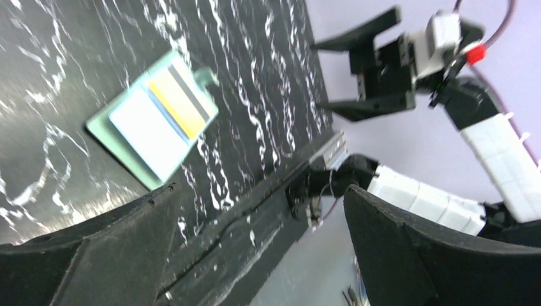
[request] whats closer to the camera the spot at pixel x=452, y=94 or the spot at pixel x=75, y=67
[reply] the spot at pixel x=75, y=67
[request] whats closer to the camera the spot at pixel x=478, y=152 or the spot at pixel x=472, y=203
[reply] the spot at pixel x=478, y=152
[request] whats closer to the camera the spot at pixel x=238, y=278 or the spot at pixel x=163, y=262
[reply] the spot at pixel x=163, y=262
[request] What's the straight distance from the spot at pixel x=75, y=67 over to the spot at pixel x=238, y=278?
[reply] ~343 millimetres
[request] Estimate the distance between the camera and the spot at pixel x=496, y=111.
[reply] ~389 millimetres
